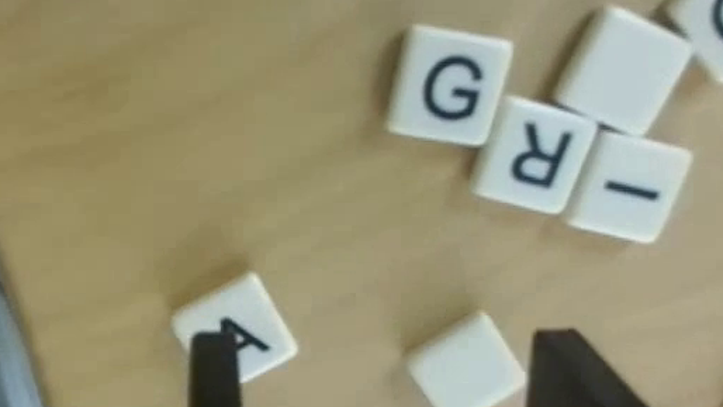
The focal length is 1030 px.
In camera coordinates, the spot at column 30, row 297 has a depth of 18.5 cm.
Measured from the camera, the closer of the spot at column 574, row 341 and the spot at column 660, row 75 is the spot at column 574, row 341.
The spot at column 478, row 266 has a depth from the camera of 20.4 cm.
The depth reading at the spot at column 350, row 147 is 18.9 cm.
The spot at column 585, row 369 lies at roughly 15.4 cm from the camera.
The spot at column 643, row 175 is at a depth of 20.0 cm.
